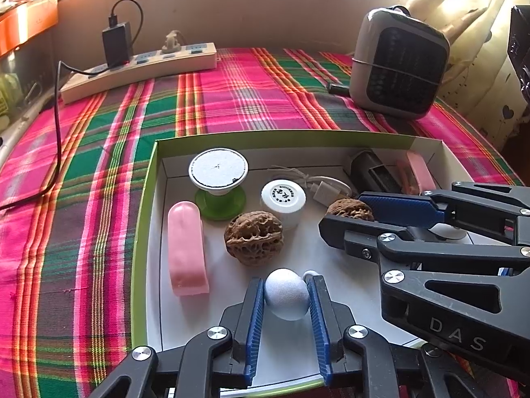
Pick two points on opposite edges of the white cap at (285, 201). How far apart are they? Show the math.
Actual size ≈ 2.9 cm
Edge pixels: (268, 182), (300, 217)
Size in pixels = sqrt((300 - 268)^2 + (217 - 182)^2) = 47 px
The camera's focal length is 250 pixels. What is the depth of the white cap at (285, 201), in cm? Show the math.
Depth = focal length * actual size / size in pixels = 250 * 2.9 / 47 = 15.4 cm
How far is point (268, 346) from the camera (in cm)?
11.4
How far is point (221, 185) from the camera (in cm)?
12.9
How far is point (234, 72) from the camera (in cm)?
30.6
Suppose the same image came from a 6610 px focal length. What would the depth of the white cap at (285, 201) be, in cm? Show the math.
Depth = focal length * actual size / size in pixels = 6610 * 2.9 / 47 = 407.9 cm
